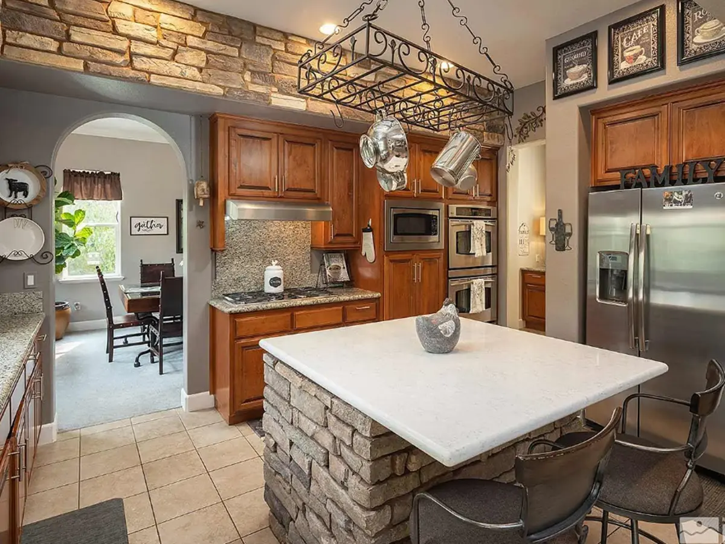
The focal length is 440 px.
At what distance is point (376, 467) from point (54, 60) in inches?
108

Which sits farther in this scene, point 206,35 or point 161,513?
point 206,35

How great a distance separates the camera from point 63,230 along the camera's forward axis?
20.7 feet

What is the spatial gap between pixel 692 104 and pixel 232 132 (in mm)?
3119

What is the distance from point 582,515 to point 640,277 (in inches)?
79.7

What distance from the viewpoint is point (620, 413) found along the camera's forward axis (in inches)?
49.3

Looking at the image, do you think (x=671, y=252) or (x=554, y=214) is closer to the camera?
(x=671, y=252)

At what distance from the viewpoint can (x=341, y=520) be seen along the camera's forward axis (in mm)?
1578

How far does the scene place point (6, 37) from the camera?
7.75ft

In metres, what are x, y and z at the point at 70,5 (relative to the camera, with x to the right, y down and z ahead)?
(-1.66, -1.51, 2.52)

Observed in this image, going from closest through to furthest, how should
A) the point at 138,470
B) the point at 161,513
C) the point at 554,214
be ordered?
the point at 161,513 < the point at 138,470 < the point at 554,214

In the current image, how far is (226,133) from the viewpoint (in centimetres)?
342

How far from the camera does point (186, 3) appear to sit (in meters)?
2.84

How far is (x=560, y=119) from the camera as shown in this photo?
10.9 ft

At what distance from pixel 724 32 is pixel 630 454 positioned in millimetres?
2350

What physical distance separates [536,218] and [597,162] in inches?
130

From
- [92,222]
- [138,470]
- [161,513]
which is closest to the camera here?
[161,513]

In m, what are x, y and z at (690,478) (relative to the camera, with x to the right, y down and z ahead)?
(1.11, 0.70, 1.50)

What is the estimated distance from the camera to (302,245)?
4.22 m

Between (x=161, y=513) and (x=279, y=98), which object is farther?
(x=279, y=98)

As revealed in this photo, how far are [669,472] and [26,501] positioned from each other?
122 inches

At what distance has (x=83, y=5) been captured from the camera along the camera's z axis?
8.38 ft

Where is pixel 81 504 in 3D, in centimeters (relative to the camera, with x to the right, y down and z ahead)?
(-153, 127, 241)
